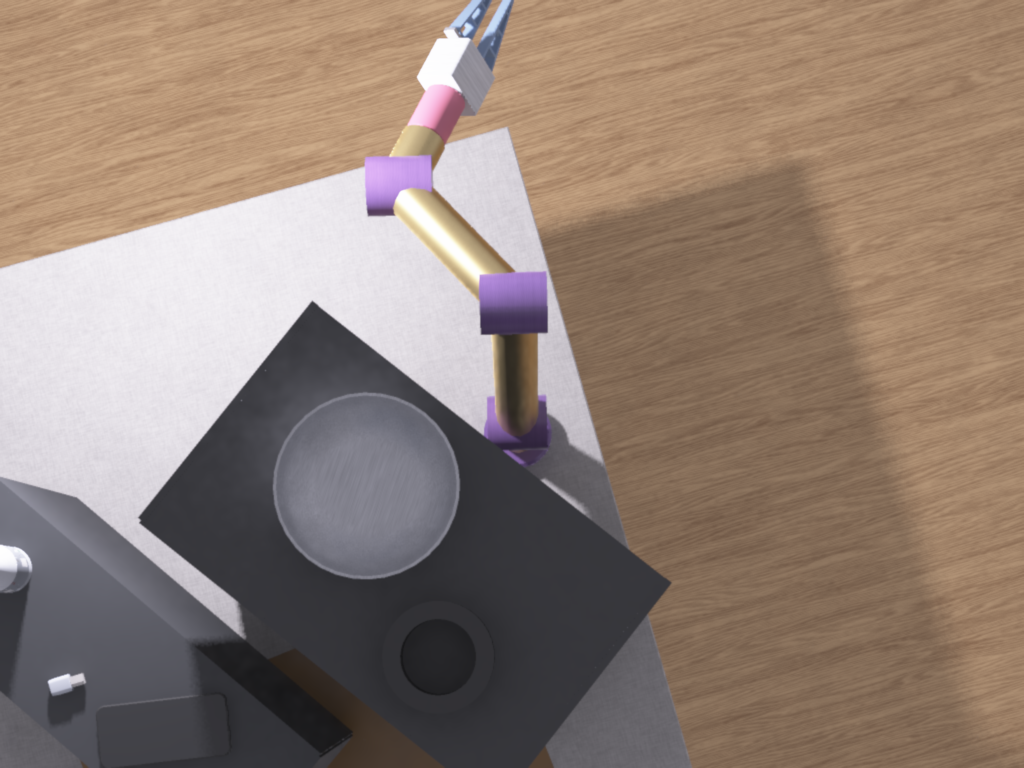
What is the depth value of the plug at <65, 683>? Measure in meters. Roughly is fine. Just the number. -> 2.6
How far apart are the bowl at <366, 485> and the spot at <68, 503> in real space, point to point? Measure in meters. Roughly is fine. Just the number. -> 0.7
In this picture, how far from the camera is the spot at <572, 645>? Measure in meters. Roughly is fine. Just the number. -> 2.3
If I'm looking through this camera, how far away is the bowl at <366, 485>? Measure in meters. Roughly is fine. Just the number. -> 2.4
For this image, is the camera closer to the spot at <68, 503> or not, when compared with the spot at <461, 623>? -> nope
